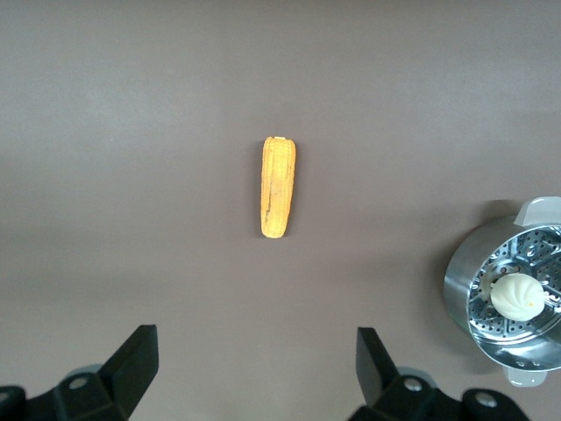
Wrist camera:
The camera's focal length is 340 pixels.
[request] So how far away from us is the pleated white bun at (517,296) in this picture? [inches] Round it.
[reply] ~21 in
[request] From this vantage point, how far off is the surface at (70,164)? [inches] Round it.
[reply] ~21 in
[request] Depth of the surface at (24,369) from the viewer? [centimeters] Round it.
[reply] ~61 cm
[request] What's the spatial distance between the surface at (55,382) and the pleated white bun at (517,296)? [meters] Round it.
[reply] ~0.81 m
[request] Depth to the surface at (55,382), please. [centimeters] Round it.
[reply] ~61 cm
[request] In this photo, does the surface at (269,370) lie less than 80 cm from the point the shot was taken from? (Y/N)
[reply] Y
